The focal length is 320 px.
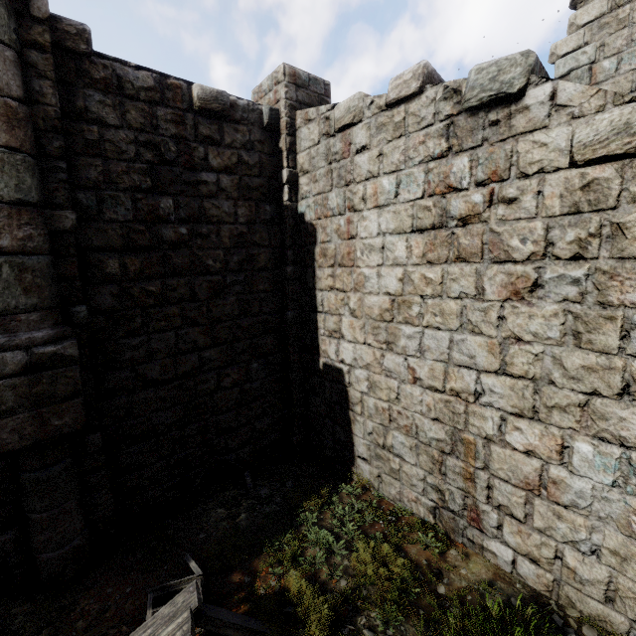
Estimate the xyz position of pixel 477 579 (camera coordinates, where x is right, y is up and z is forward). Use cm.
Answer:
(214, -351, 426)

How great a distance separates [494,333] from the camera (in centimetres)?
407

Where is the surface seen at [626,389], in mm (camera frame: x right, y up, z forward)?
(3100, -714, 3195)

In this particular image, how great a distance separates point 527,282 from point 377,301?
226 centimetres

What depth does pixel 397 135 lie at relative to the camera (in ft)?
15.8

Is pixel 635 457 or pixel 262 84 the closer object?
pixel 635 457

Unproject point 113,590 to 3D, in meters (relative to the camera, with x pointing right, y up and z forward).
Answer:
(-2.88, -3.84, 4.48)

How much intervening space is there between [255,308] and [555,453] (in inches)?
215

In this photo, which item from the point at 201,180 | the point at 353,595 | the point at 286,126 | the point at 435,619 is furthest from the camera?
the point at 286,126

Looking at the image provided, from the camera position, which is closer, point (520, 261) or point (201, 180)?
point (520, 261)

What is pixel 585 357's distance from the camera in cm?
341

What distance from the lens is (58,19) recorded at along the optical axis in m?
4.37

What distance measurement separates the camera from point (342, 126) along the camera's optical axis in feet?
18.4

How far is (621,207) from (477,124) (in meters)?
1.86

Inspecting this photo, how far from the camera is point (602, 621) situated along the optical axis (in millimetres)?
3578

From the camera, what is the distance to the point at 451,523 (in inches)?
194

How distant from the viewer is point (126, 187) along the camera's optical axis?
5.14 m

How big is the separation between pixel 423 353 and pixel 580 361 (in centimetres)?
189

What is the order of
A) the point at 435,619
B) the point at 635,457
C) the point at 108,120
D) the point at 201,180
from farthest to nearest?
1. the point at 201,180
2. the point at 108,120
3. the point at 435,619
4. the point at 635,457

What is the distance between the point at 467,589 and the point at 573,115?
571 centimetres

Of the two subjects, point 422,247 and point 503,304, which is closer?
point 503,304

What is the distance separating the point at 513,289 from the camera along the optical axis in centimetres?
386

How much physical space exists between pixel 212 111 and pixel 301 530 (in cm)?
745
